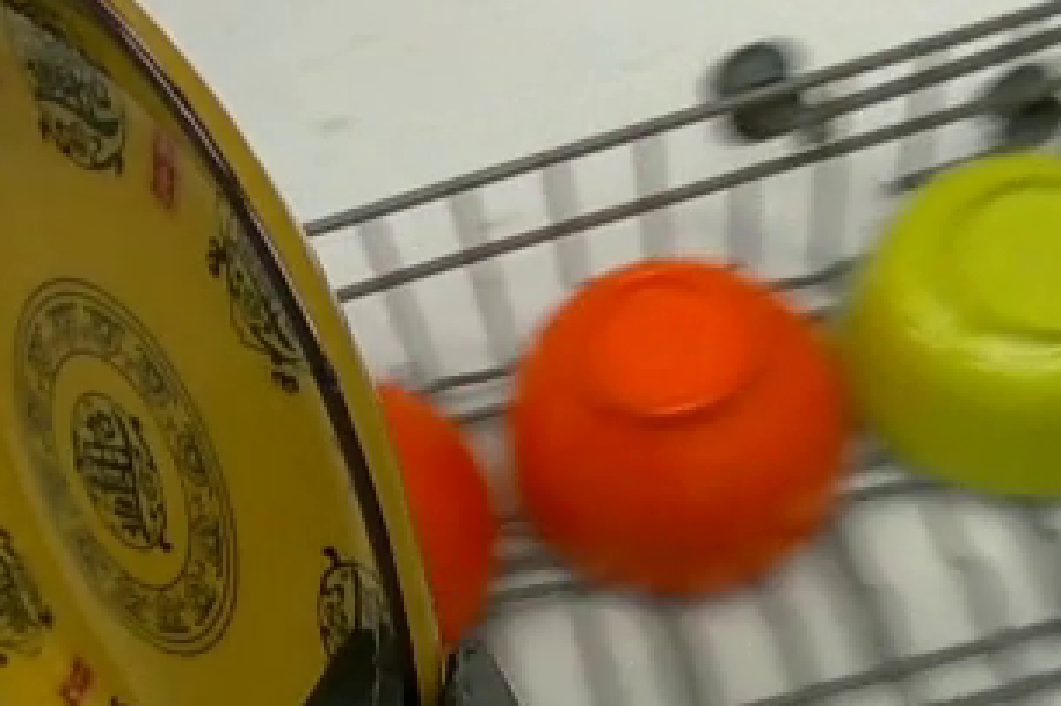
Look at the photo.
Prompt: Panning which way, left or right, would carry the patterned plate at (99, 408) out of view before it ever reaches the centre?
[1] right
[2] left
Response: 1

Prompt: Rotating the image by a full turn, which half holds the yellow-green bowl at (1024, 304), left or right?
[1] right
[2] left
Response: 1

